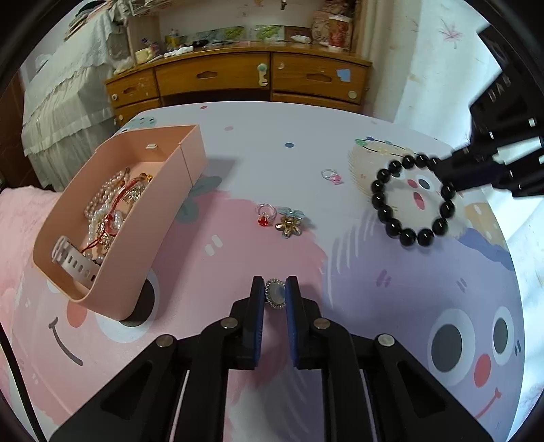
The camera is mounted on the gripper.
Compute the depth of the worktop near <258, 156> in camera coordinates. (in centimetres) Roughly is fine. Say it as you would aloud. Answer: Twenty-one centimetres.
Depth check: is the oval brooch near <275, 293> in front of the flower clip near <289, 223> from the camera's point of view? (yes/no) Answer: Yes.
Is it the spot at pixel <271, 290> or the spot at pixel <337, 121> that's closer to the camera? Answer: The spot at pixel <271, 290>.
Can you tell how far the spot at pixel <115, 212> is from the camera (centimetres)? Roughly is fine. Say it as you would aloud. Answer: Fifteen centimetres.
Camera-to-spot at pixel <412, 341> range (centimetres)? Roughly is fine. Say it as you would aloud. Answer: Eleven centimetres.
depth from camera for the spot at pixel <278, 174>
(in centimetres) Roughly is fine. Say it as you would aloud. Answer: Twenty centimetres.
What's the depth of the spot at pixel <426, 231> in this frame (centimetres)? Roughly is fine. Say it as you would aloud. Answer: Fourteen centimetres.
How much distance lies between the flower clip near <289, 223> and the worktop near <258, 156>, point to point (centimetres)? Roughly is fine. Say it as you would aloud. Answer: Nine centimetres.
